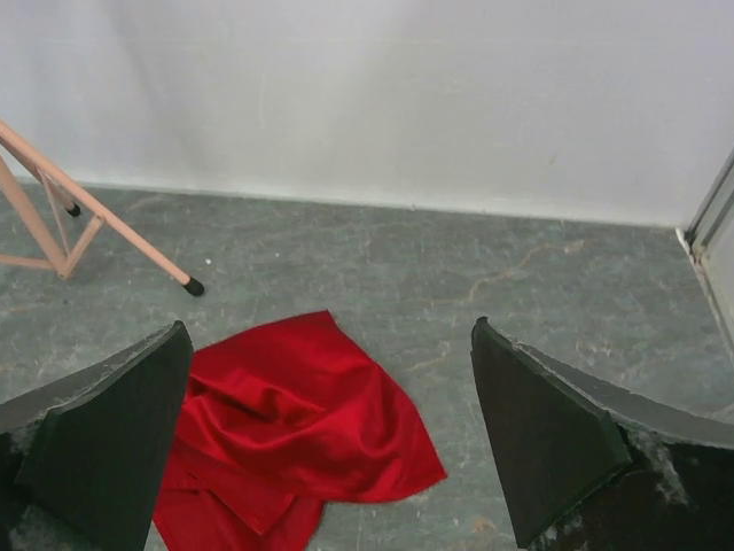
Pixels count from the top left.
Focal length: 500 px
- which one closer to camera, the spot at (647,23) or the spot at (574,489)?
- the spot at (574,489)
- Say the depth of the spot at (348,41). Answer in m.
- about 0.627 metres
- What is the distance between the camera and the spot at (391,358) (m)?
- about 0.567 metres
